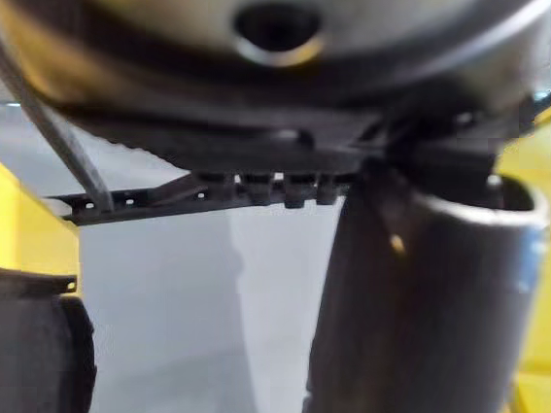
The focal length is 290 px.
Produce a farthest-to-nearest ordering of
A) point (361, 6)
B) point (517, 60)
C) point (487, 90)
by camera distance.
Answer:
1. point (517, 60)
2. point (487, 90)
3. point (361, 6)

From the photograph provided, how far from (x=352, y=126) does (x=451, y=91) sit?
0.70 inches

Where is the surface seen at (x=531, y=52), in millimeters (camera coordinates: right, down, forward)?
(79, -47, 91)

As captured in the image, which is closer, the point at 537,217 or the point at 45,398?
the point at 537,217

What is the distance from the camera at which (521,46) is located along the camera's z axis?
0.258ft

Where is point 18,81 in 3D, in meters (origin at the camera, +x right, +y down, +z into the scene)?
(-0.175, -0.085, 0.209)

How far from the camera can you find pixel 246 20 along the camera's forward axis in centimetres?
4.2

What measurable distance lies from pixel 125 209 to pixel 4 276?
28.4 centimetres

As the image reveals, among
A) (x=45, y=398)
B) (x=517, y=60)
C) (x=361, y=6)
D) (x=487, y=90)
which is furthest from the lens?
(x=45, y=398)

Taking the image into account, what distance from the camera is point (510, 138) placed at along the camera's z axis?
3.32 inches

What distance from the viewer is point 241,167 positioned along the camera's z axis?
0.212 ft

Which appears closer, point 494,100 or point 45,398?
point 494,100

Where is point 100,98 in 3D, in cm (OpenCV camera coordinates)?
(-2.7, -1.6, 4.7)

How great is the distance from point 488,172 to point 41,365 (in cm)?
28.8

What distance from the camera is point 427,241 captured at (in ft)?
0.139

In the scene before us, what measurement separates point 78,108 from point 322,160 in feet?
0.141

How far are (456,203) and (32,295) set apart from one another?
0.296 meters

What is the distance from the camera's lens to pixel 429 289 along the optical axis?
42mm

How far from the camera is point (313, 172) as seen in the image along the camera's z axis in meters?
0.062

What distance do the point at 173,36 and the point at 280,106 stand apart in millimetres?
17

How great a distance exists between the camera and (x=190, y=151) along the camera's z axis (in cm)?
5.8

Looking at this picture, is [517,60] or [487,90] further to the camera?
[517,60]

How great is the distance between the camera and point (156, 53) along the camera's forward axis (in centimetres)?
4.2
